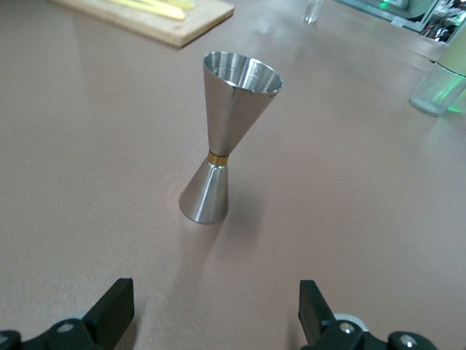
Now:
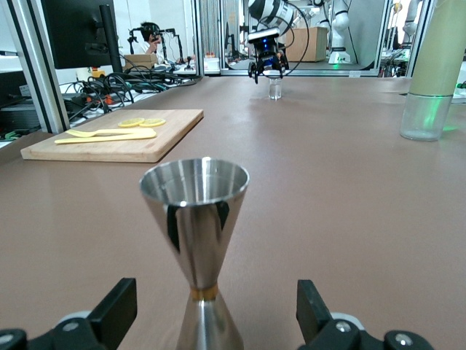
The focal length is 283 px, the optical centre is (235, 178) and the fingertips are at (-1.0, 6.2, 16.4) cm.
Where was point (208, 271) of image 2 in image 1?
[226, 145]
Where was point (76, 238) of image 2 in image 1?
[104, 93]
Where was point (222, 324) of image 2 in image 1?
[221, 187]
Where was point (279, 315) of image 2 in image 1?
[258, 199]
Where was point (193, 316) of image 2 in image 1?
[204, 172]
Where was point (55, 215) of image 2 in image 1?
[83, 66]
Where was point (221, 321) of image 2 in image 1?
[221, 185]
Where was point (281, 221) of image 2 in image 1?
[279, 136]
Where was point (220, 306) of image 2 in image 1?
[224, 174]
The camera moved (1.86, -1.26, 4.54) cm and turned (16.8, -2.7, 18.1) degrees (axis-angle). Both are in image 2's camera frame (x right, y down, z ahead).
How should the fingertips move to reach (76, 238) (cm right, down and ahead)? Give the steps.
In image 1: (104, 93)
Lens distortion: small
Corrected for the turn = (104, 93) rotated by (-16.8, 2.7, -18.1) degrees = (116, 218)
Shift in x = 116 - 76 = 40 px
Pixels from centre = 116 - 235 = -119 px
Depth = (focal length * move right - pixels from centre * move ahead) / shift = (283 * 1.86 - (-119) * 4.54) / 40 = (526.38 - (-540.26)) / 40 = 1066.64 / 40 = 26.7 cm
Right of the camera ≈ -15.1 cm
Down from the camera ≈ 5.8 cm
Offset = (right, down, depth) - fingertips = (-15.1, 5.8, 26.7) - (-1.0, 6.2, 16.4) = (-14.1, -0.4, 10.3) cm
Would the fingertips close on that exact spot? no
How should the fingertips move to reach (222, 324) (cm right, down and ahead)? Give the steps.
In image 1: (221, 187)
Lens distortion: small
Corrected for the turn = (221, 187) rotated by (-16.8, 2.7, -18.1) degrees = (251, 274)
Shift in y = 274 - 324 = -50 px
Pixels from centre = 274 - 178 = 96 px
Depth = (focal length * move down - pixels from centre * move ahead) / shift = (283 * (-1.26) - 96 * 4.54) / (-50) = (-356.58 - 435.84) / (-50) = -792.42 / (-50) = 15.8 cm
Right of the camera = (x - centre x) * depth / focal length = (222 - 235) * 15.8 / 283 = -0.7 cm
Down from the camera = (y - centre y) * depth / focal length = (324 - 178) * 15.8 / 283 = 8.2 cm
Offset = (right, down, depth) - fingertips = (-0.7, 8.2, 15.8) - (-1.0, 6.2, 16.4) = (0.3, 2.0, -0.6) cm
Would the fingertips close on that exact spot? no
